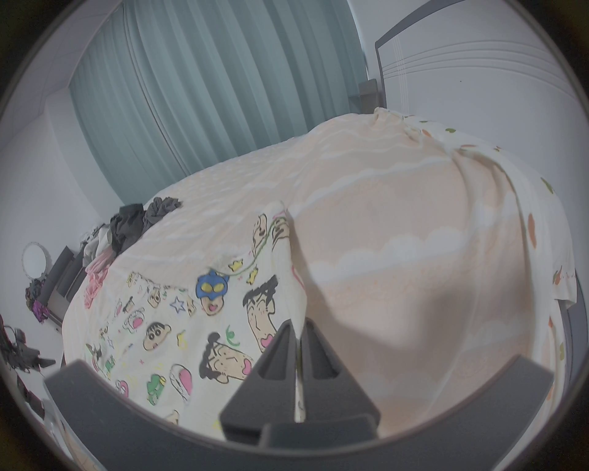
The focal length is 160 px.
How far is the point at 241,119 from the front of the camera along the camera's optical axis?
3.327ft

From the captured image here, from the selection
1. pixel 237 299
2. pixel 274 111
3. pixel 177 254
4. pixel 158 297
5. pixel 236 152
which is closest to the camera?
pixel 237 299

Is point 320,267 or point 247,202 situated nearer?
point 320,267

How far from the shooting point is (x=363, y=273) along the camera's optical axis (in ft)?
0.288

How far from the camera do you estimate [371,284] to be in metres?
0.083

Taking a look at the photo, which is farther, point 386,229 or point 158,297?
point 158,297

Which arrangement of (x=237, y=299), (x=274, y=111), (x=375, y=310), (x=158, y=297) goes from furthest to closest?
(x=274, y=111), (x=158, y=297), (x=237, y=299), (x=375, y=310)

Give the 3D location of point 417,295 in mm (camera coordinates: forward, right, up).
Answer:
(68, 65, -32)

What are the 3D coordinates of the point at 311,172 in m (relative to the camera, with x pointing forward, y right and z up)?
(0.187, 0.022, 0.078)

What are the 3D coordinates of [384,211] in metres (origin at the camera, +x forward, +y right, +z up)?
(0.096, 0.060, 0.016)

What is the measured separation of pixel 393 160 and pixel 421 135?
0.115 metres

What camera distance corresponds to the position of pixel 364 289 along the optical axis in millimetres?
84

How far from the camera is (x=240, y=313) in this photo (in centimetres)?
13.2

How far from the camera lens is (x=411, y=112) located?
0.413m

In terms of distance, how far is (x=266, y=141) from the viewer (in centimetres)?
113.3

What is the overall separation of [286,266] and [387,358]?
8.1 centimetres

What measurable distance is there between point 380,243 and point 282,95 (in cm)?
127.8

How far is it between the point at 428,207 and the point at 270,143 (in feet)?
4.287

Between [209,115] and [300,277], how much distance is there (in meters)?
1.478

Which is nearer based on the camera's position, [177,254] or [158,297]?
[158,297]

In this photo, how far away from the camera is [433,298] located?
6.3 cm

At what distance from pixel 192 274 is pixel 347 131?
1.227 ft

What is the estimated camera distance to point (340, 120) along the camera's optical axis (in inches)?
14.57
